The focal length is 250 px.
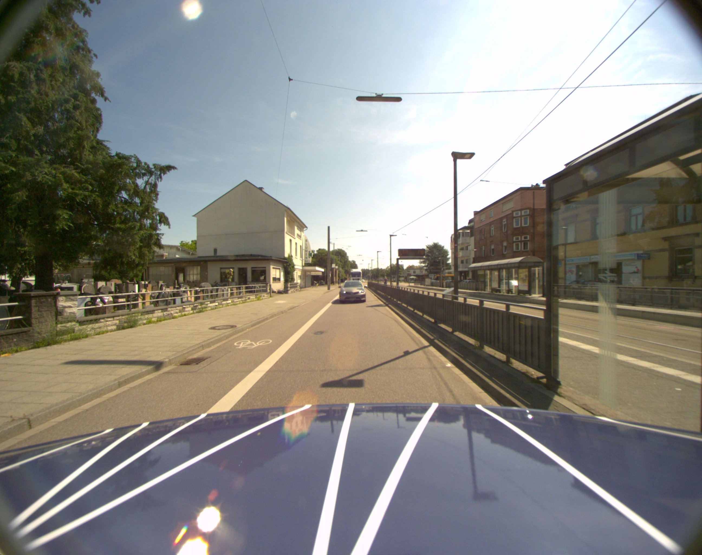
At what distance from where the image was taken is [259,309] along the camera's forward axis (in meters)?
13.0

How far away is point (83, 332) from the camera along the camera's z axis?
6017 mm

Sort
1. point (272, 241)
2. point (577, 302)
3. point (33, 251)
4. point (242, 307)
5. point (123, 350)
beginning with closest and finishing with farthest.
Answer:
point (123, 350)
point (33, 251)
point (242, 307)
point (577, 302)
point (272, 241)

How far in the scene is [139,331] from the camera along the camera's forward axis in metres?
7.48

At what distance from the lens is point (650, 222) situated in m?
19.7

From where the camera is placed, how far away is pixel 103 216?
890 cm

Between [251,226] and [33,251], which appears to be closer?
[33,251]

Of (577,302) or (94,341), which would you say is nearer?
(94,341)

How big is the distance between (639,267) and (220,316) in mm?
30983

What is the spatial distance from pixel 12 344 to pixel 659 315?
61.2 feet

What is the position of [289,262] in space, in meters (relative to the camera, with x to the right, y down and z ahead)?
(-7.38, -2.06, 28.87)

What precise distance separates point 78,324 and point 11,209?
406 cm

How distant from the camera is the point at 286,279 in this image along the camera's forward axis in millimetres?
29539

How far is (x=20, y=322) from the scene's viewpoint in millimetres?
4867

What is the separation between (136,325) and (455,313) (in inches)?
360

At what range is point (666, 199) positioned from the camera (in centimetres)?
296

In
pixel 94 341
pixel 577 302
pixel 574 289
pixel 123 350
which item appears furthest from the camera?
pixel 574 289

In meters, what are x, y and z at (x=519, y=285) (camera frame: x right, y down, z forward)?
(13.90, 0.45, 20.48)

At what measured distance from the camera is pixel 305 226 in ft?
127

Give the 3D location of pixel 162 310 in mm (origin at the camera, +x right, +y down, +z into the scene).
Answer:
(-6628, 1068, 8627)

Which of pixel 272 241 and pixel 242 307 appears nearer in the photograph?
pixel 242 307

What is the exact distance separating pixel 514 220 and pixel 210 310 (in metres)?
39.7

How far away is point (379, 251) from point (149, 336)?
23.9 m
